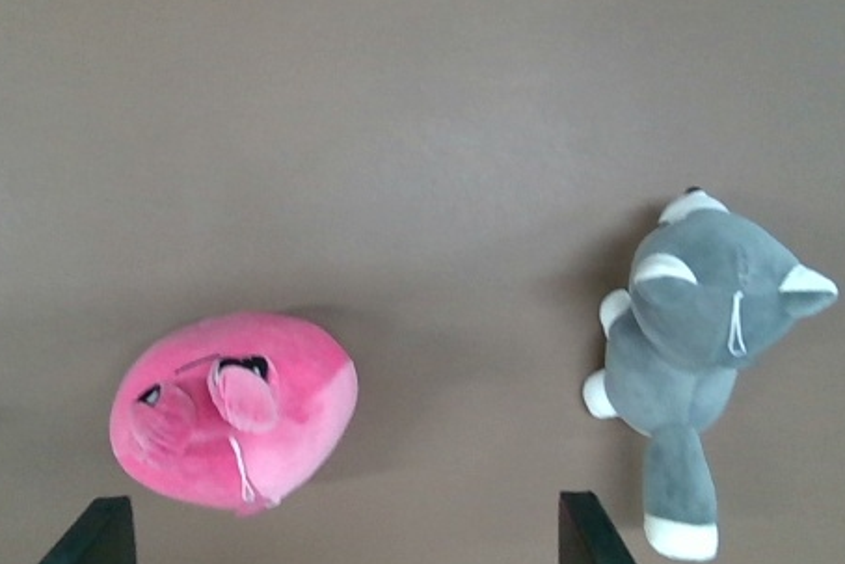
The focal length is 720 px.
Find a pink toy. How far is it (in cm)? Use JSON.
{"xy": [235, 404], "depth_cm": 45.3}
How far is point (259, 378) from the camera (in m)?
0.459
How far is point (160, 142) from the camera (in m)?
0.628
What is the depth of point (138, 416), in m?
0.462
